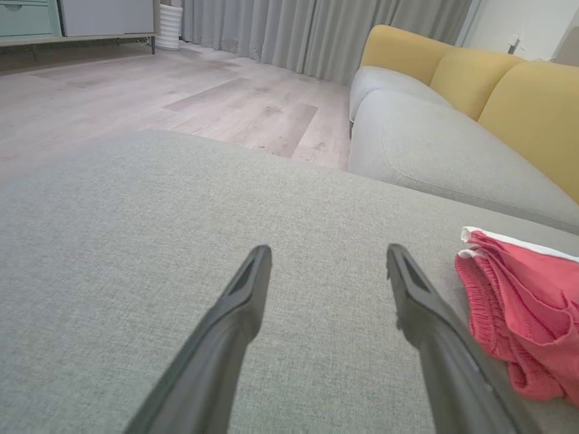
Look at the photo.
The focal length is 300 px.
The camera depth at the spot at (116, 79) is 188.2 centimetres.
Comparing the spot at (538, 210) and the spot at (262, 134), the more distant object is the spot at (262, 134).
Between the spot at (400, 132) and the spot at (164, 260), the lens is nearest to the spot at (164, 260).
As the crow flies, the spot at (70, 332) to the spot at (164, 260) is 7.2 centimetres.
In this photo, of the spot at (282, 35) and the spot at (70, 332), the one closer to the camera is the spot at (70, 332).
distance from the spot at (538, 210) to the spot at (282, 35) is roughly 348.2 centimetres
The direct distance between the spot at (400, 132) and the spot at (262, 134) works out to 91.2 centimetres.
